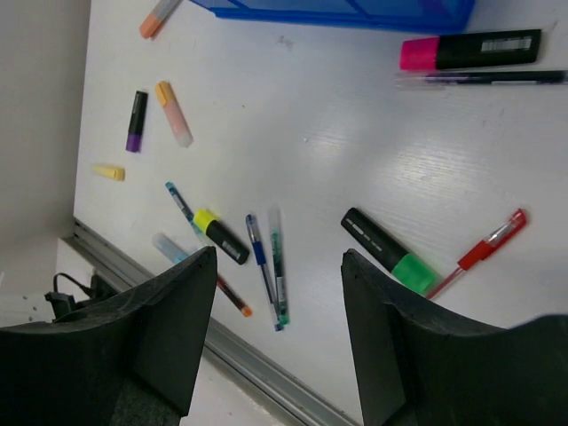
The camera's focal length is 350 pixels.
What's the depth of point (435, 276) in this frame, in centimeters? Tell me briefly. From where the picture was taken, point (435, 276) is about 31.6 centimeters away.
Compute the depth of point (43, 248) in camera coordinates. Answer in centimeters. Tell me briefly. The z-distance from the camera to point (43, 248) is 82.2 centimeters.
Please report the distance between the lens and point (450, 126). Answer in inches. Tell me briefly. In camera coordinates, point (450, 126) has a depth of 12.0 inches.
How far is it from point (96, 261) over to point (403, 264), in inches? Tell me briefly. The segment joining point (96, 261) and point (403, 264) has a length of 26.3 inches.
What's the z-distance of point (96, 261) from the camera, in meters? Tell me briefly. Relative to the camera, point (96, 261) sits at a depth of 0.736 meters.
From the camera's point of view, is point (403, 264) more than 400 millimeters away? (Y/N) N
